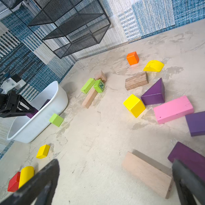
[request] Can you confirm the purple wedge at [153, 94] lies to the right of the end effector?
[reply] yep
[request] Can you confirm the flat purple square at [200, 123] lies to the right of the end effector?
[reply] yep
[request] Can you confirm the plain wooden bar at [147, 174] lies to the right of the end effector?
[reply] yep
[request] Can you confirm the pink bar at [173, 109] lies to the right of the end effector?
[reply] yep
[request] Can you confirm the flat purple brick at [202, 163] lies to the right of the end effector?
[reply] yep
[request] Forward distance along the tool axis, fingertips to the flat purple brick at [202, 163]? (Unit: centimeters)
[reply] roughly 3.4cm
